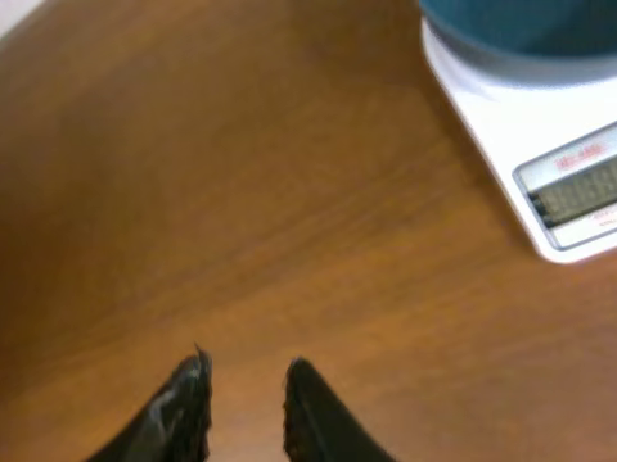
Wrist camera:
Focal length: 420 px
To get the tool pointing straight at the white scale at (570, 136), which way do I go and by how much? Answer: right: 18.4 cm, up: 1.6 cm
How far forward until the jaws are level with the white scale at (570, 136)? Answer: 17.1 cm
